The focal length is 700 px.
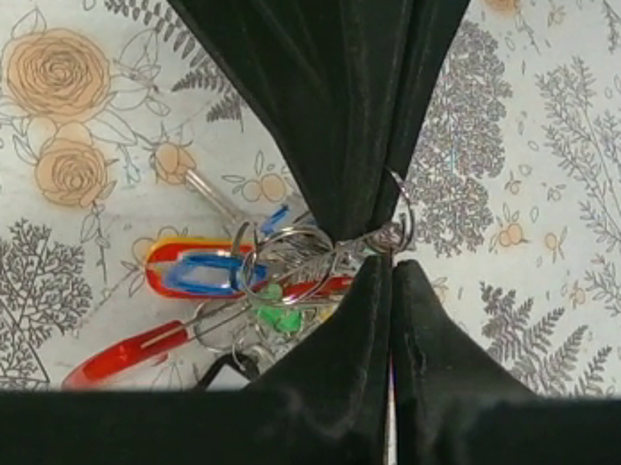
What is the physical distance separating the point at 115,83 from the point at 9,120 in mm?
43

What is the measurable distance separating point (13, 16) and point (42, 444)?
0.952 feet

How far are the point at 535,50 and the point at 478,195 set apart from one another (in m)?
0.099

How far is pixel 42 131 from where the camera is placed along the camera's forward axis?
0.286 meters

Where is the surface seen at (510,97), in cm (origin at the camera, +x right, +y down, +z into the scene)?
(11.0, -7.4, 37.2)

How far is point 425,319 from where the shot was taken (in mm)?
107

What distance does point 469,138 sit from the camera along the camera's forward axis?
0.358 meters

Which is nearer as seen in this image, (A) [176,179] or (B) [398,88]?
(B) [398,88]

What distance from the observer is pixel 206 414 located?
0.116ft

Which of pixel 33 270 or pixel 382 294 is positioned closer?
pixel 382 294

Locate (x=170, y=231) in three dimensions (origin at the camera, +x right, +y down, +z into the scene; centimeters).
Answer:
(-5.6, -0.1, 29.7)

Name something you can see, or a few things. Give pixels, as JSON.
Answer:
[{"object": "keys", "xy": [244, 279]}]

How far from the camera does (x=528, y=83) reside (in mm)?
379

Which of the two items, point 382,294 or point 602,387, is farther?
point 602,387

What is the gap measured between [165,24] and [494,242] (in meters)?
0.190

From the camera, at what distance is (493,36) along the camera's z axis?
375 mm

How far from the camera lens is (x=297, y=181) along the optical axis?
161 mm

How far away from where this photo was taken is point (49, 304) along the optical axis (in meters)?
0.277
